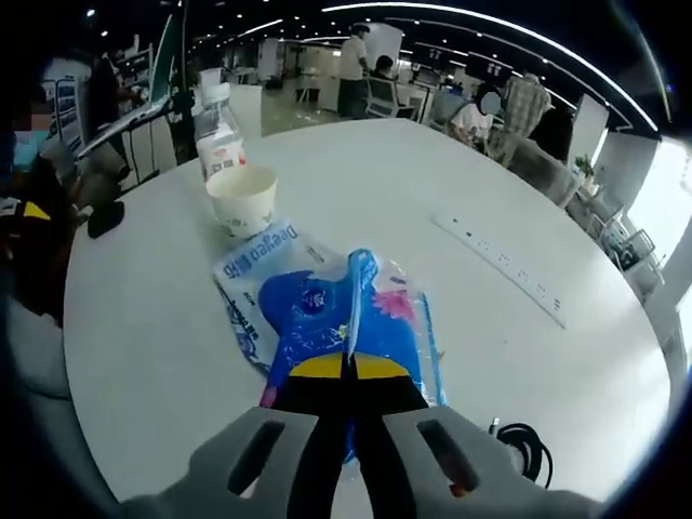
> Estimate, in the real 3D scene, the distance from pixel (275, 114) to pixel (284, 341). (Unit: meters)
Around 4.112 m
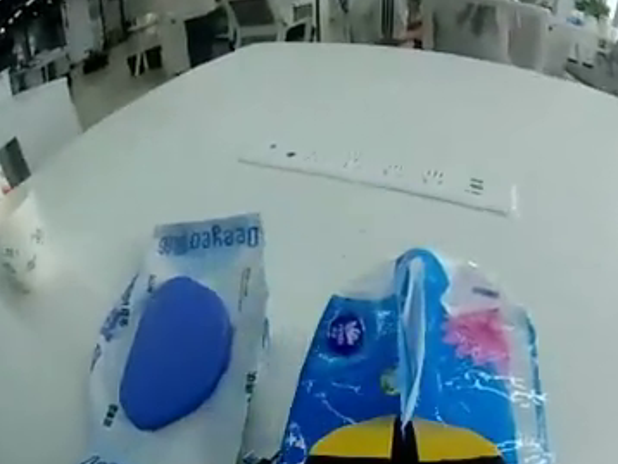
> Estimate, in the real 3D scene, the distance from pixel (484, 266) to pixel (296, 190). (Unit: meters)
Around 0.182 m
